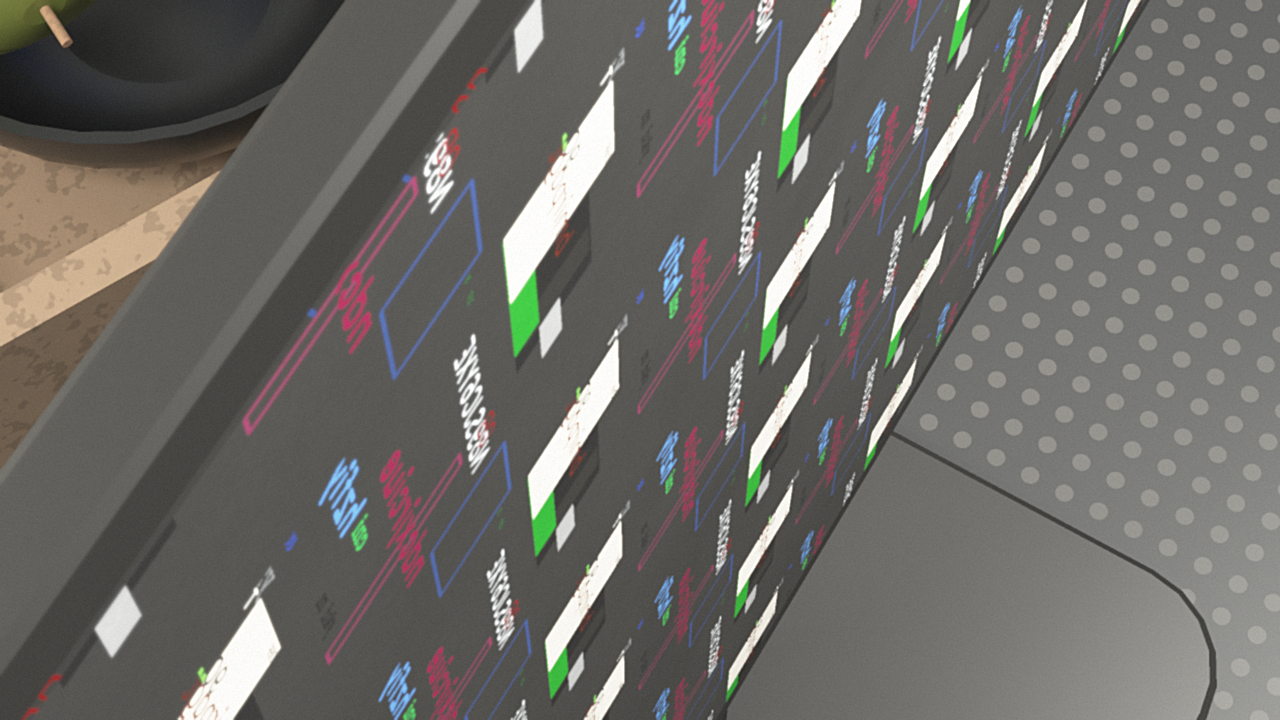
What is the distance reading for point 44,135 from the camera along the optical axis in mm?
608

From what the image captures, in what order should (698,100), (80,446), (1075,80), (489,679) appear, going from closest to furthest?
(80,446)
(698,100)
(489,679)
(1075,80)

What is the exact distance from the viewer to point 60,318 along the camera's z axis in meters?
0.572

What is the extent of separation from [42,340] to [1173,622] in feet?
0.842

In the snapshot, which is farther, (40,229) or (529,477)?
(40,229)

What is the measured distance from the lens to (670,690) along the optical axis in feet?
1.389

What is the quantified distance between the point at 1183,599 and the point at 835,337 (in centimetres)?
23.9

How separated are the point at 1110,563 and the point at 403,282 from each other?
0.437 meters

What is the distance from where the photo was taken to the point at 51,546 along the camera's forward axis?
0.170m

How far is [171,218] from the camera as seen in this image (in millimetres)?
579

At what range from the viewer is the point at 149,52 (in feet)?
2.209

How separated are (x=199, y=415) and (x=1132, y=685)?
0.455 meters

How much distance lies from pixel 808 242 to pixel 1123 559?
294 millimetres

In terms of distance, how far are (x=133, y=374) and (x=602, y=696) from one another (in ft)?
0.660

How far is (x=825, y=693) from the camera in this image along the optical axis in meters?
0.604

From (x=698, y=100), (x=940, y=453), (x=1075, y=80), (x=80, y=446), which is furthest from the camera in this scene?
(x=940, y=453)

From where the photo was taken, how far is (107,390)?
17.4cm

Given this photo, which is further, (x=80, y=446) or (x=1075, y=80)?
(x=1075, y=80)

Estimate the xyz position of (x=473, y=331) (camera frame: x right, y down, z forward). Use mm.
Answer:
(-14, -2, 224)

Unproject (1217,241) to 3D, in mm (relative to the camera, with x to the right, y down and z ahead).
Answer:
(140, -29, 660)

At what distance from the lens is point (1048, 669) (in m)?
0.606

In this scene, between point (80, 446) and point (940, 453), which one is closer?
point (80, 446)

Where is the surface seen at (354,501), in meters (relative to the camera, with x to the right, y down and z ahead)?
(-0.023, 0.011, 0.217)
